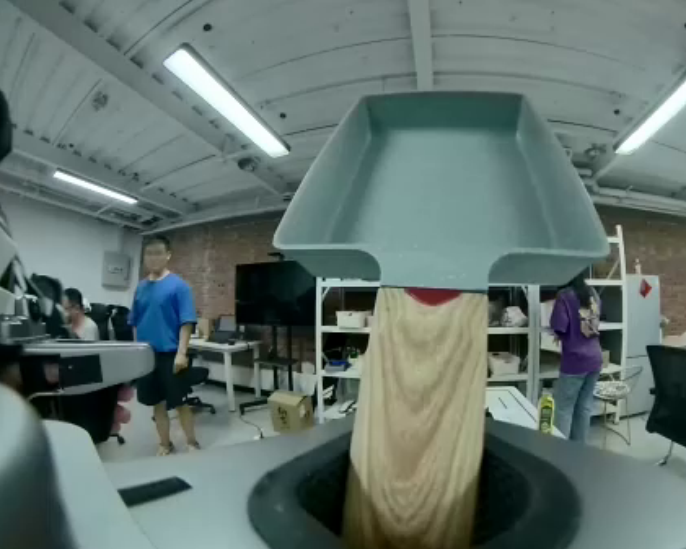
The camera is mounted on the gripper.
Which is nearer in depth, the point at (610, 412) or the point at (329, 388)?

The point at (610, 412).

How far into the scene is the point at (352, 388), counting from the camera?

About 2.75 m.

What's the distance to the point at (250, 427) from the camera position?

About 2.30 m.

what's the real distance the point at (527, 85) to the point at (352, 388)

About 3.42 m.

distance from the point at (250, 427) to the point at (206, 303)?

About 2.36 m.

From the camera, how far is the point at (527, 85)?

About 1.26 m.

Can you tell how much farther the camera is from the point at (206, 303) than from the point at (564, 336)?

About 2.84 m.

